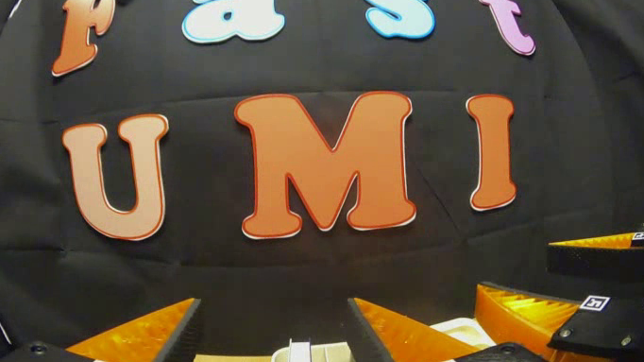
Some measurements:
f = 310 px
### How far away from the viewer does point (449, 41) sit?
About 605 mm.

### Point (221, 259) and point (355, 211): distance?
About 300 mm.

### What distance is point (355, 211) from the camera at?
About 600 mm.

### Can you tell if point (221, 259) is more than 800 mm away from the camera?
No.

### Please tell me the depth of point (292, 211) as seen from the camera.
About 591 mm.

### Point (377, 179) — depth?
About 596 mm.

